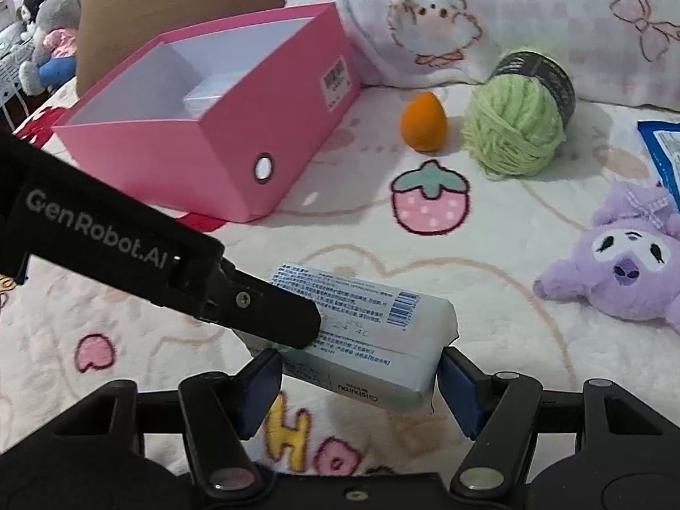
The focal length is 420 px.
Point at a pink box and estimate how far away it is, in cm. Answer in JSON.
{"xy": [212, 118], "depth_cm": 23.9}
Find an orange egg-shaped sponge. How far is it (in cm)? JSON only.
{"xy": [423, 123], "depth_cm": 29.6}
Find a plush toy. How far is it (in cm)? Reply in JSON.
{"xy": [628, 266], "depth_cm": 18.3}
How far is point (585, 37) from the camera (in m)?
0.273
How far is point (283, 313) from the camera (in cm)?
10.9
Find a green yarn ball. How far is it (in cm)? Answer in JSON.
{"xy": [511, 123], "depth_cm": 24.0}
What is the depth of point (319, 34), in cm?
30.7
